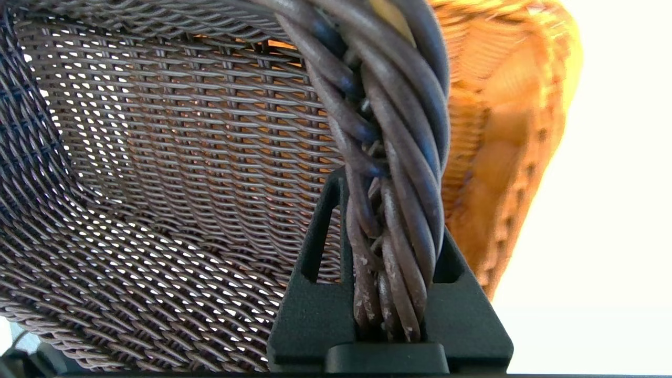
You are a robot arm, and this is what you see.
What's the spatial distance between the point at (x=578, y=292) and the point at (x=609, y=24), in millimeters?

~189 mm

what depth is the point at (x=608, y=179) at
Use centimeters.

23.5 cm or so.

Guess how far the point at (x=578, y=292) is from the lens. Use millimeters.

254 mm from the camera.

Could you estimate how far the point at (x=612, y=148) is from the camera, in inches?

Maybe 9.1 in.

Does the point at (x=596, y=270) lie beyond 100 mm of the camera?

Yes.

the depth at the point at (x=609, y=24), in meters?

I'd estimate 0.221 m.

